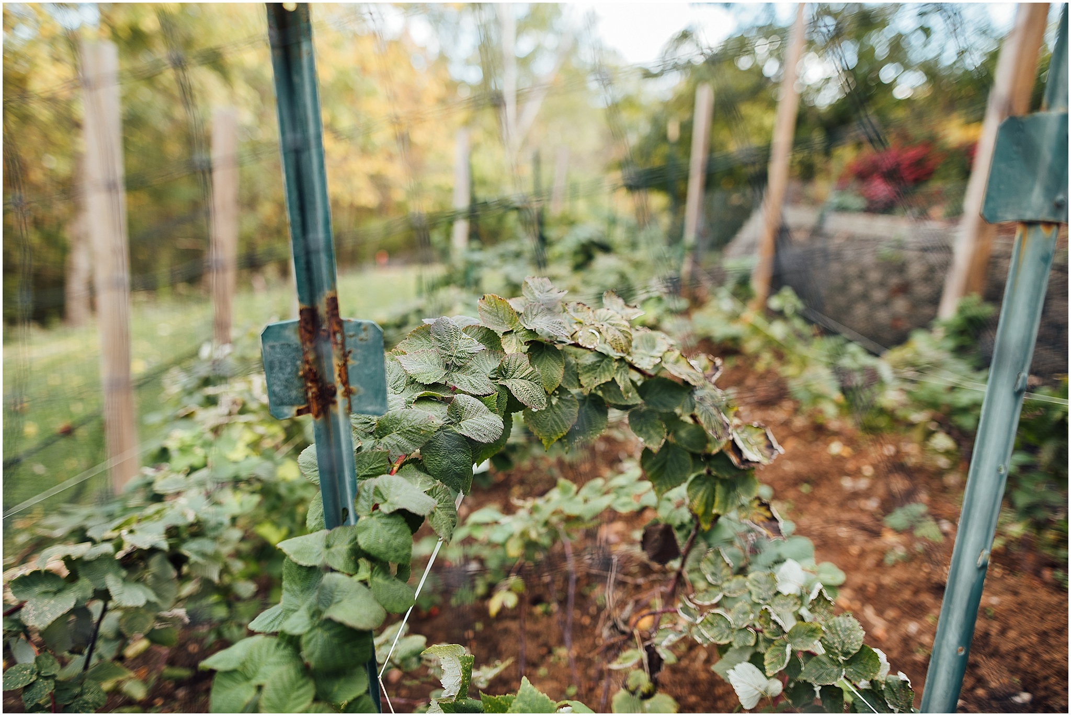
At what distance from the camera does the green leaf located at 335,646 appear? I need it in metres.
0.56 meters

